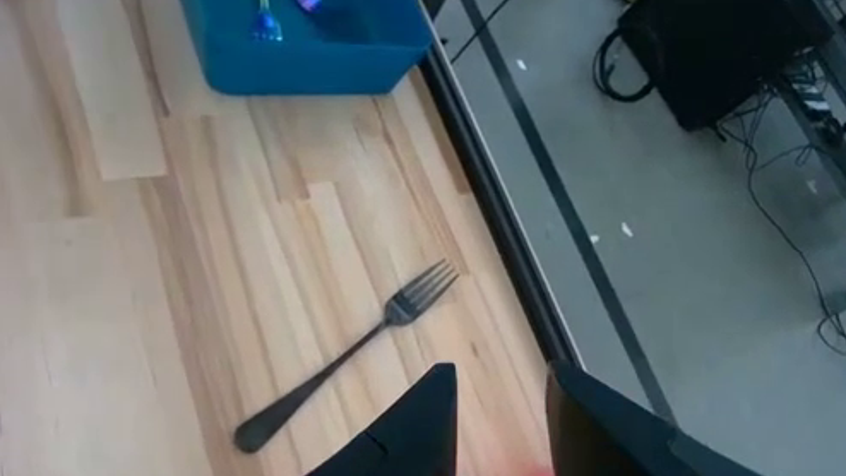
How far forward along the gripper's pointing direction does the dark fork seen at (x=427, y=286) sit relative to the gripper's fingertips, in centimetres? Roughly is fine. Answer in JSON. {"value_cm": 33}
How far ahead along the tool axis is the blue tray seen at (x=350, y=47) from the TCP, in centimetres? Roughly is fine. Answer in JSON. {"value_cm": 38}
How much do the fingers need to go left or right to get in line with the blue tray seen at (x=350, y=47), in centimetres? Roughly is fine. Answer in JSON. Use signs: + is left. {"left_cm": 9}
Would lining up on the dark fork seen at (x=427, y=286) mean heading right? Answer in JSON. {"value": false}
